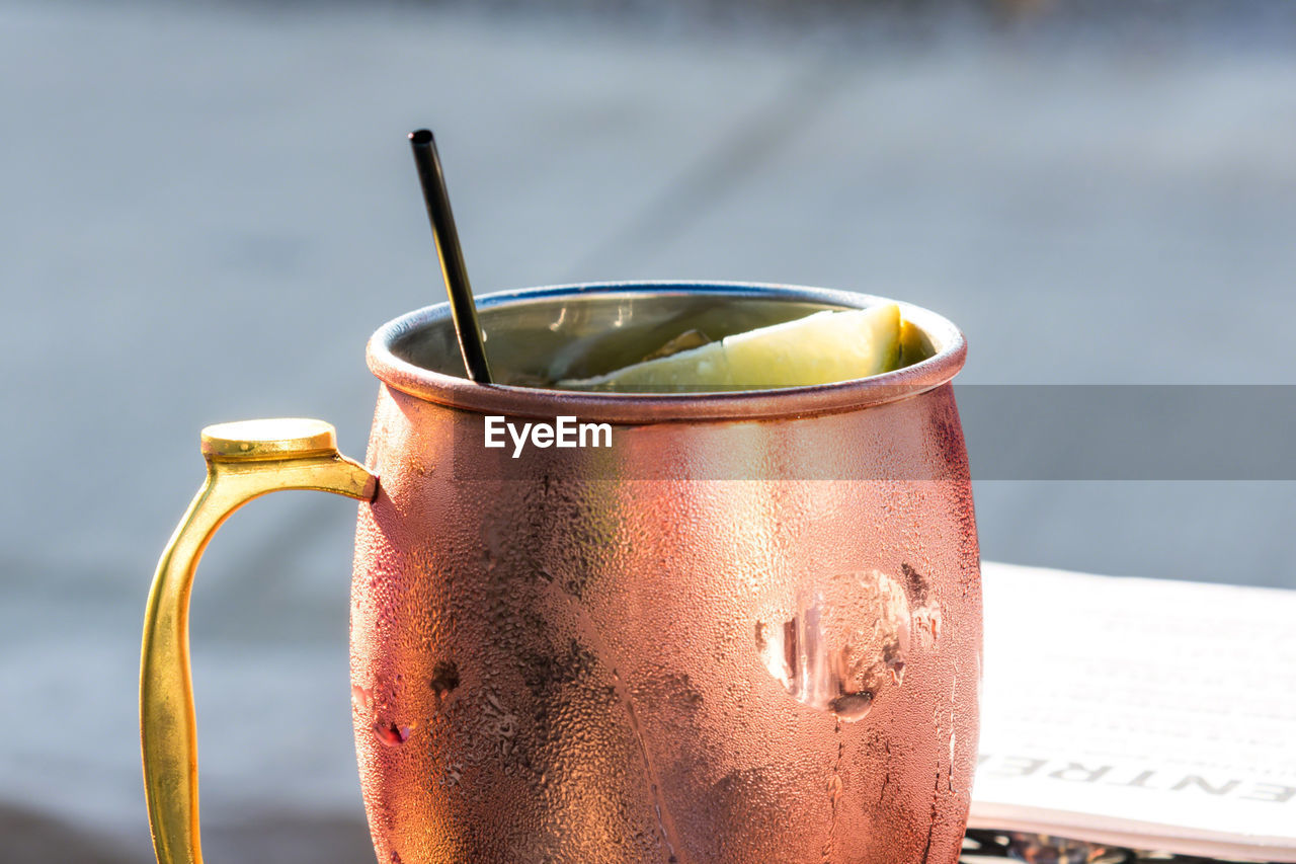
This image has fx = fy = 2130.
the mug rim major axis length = 3.1 in
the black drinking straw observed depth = 12.1 in
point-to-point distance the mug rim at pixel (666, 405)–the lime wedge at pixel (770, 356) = 2.0 in
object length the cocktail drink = 4.4 in
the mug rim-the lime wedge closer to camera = the mug rim
